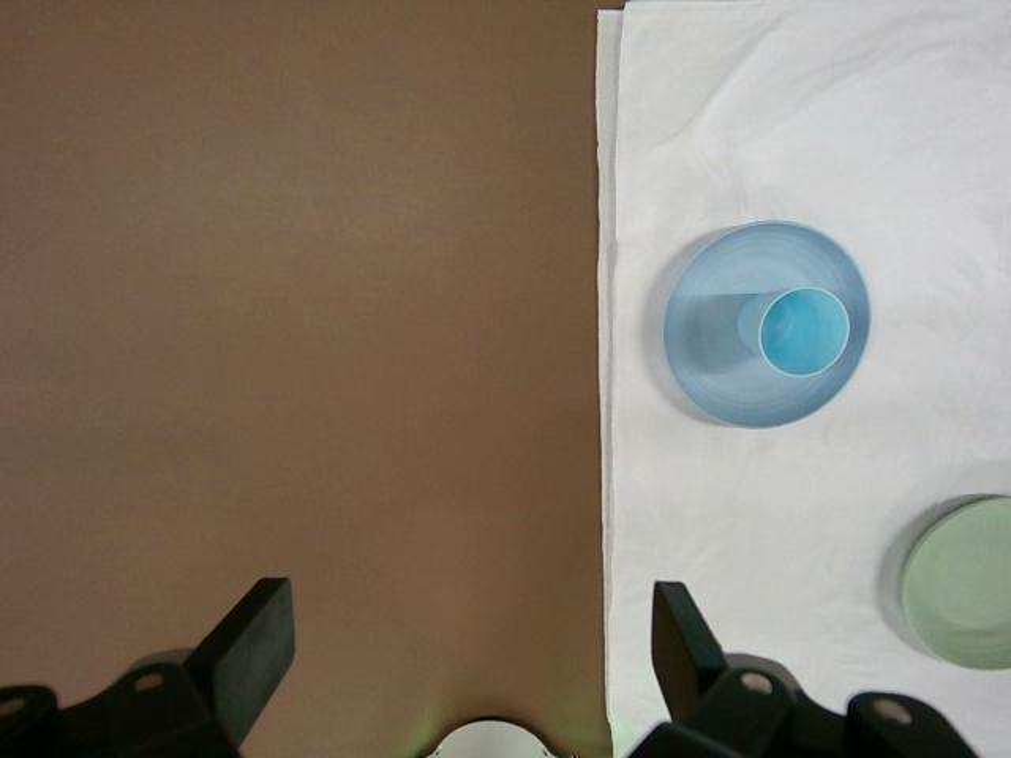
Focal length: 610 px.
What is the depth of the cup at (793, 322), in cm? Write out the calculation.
Real size ≈ 7.5 cm
Edges: (793, 289), (793, 375)
Size in pixels = 375 − 289 = 86 px
Depth = focal length × real size ÷ size in pixels = 610 × 7.5 ÷ 86 = 53.2 cm
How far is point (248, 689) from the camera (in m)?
0.126
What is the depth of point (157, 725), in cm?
9.2
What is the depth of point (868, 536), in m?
0.643
